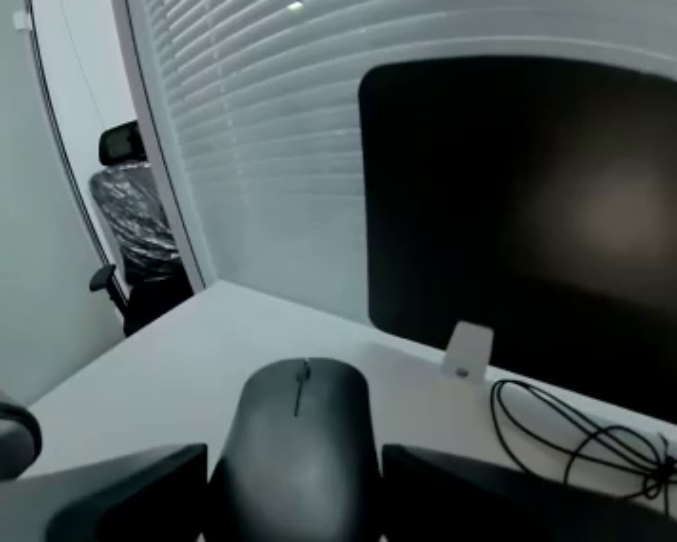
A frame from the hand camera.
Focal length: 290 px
Estimate how far from the lens pixel (80, 269) is. Answer in millimetres.

983 millimeters.

In this photo, does pixel (293, 434) lie less than 40 millimeters from the point the shot was taken from? True or false?

False.

What depth would a depth sensor at the camera report for pixel (251, 318)? Answer in millimetres.

369 millimeters.

